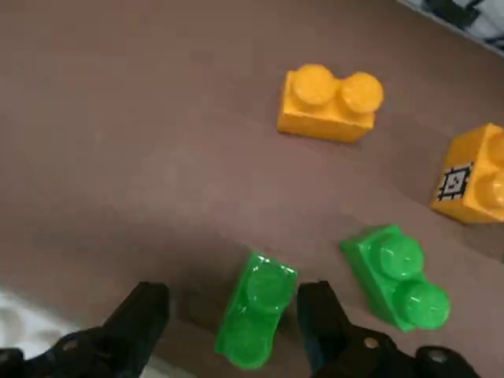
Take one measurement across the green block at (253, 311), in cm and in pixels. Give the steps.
Physical size ~ 3.3 cm
Opposite edges: (229, 302), (279, 322)
Size in the image = sqrt((279 - 229)**2 + (322 - 302)**2) = 54 px
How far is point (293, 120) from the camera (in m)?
0.216
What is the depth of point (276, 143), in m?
0.238
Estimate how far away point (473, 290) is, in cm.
23.5
